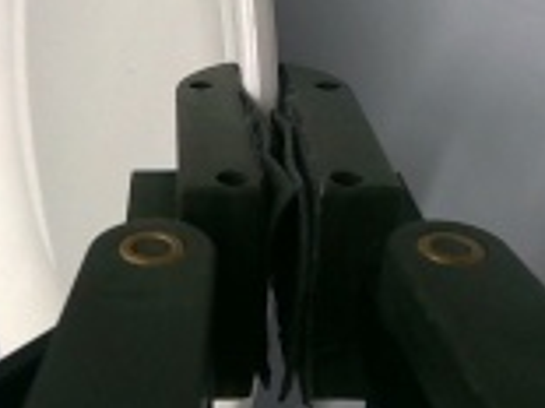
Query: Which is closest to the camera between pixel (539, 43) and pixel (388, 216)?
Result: pixel (388, 216)
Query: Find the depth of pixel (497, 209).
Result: 0.120 m
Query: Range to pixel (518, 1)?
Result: 0.118 m
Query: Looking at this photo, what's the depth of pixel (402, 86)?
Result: 0.135 m
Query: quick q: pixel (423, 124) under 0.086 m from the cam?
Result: no
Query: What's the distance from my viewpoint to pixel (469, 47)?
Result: 0.125 m
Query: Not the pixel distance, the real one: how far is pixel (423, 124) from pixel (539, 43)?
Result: 0.023 m
